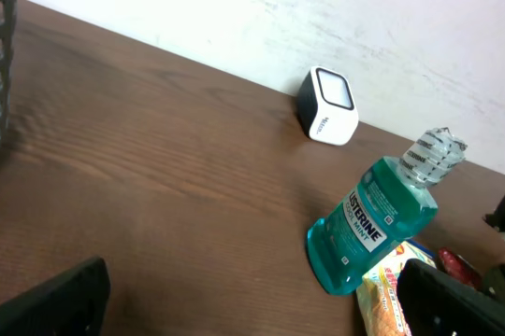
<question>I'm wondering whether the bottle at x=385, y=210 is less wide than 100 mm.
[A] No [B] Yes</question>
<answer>B</answer>
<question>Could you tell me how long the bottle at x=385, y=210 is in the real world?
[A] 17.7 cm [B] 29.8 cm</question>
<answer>A</answer>
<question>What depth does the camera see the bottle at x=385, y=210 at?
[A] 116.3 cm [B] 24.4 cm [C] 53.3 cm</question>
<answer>B</answer>
